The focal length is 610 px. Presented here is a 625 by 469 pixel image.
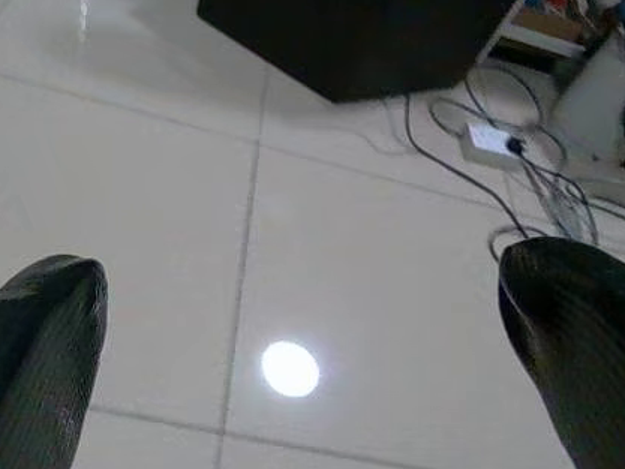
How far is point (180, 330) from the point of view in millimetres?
878

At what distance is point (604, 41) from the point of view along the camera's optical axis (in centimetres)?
148.8

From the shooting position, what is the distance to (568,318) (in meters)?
0.087

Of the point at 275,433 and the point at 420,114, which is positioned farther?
the point at 420,114

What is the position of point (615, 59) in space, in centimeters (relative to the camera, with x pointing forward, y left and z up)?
(132.6, -63.5, 37.1)

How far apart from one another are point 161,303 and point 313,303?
24.1 centimetres

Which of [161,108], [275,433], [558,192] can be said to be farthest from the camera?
[558,192]

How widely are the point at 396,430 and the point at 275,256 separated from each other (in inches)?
12.60

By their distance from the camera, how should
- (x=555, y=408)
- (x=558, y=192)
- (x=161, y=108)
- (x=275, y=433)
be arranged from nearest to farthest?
(x=555, y=408), (x=275, y=433), (x=161, y=108), (x=558, y=192)

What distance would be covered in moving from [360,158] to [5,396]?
46.11 inches

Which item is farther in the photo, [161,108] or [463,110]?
[463,110]

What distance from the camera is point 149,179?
3.305 ft

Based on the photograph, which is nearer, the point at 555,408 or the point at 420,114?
the point at 555,408

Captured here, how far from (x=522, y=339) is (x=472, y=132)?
128.6 cm

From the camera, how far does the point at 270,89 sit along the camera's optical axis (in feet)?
4.095

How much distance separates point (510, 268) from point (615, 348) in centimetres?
3.0

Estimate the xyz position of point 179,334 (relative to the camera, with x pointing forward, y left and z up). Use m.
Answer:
(0.873, 0.194, -0.145)

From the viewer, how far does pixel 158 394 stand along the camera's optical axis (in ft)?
2.675

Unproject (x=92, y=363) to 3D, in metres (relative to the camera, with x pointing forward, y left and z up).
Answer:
(0.098, 0.036, -0.021)

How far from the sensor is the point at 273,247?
1013 mm

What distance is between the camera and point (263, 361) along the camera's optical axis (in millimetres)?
894

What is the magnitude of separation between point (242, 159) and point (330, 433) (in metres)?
0.502

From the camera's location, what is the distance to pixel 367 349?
965 millimetres
